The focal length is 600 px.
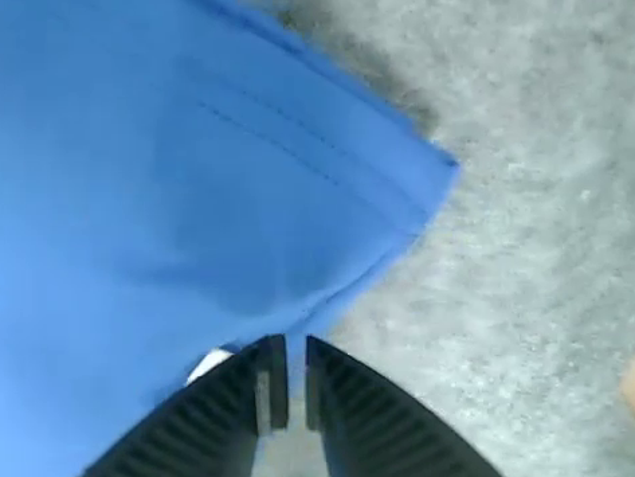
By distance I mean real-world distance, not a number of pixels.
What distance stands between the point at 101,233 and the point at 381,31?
80 mm

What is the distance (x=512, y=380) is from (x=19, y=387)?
143 mm

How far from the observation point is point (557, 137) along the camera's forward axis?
0.482ft

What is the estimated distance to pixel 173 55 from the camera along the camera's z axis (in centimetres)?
12.7

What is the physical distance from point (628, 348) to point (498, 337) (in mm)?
38

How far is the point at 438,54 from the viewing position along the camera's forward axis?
138 mm

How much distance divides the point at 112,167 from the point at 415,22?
0.245 feet

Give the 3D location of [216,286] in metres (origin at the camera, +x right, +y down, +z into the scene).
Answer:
(-0.025, 0.012, 0.148)

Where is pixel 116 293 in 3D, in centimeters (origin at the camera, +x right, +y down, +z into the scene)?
(-5.0, 1.4, 15.0)

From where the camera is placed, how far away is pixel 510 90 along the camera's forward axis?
0.14m

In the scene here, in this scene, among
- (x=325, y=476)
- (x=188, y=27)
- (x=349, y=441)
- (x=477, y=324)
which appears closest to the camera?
(x=349, y=441)

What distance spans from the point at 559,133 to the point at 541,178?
0.46 inches

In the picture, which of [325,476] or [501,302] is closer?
[501,302]

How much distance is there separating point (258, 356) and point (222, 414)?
1.9cm

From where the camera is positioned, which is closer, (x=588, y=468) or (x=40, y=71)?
(x=40, y=71)

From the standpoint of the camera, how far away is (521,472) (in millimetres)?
198

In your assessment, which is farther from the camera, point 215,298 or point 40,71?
point 215,298

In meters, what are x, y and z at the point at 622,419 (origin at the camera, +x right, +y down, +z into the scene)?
(0.095, 0.057, 0.189)

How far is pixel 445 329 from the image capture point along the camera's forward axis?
0.17m

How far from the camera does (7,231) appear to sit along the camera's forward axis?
15.1 cm

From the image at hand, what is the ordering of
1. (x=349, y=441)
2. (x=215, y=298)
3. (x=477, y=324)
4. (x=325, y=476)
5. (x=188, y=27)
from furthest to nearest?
(x=325, y=476)
(x=477, y=324)
(x=215, y=298)
(x=188, y=27)
(x=349, y=441)

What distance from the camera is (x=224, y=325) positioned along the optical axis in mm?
153

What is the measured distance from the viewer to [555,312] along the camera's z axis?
0.17 meters
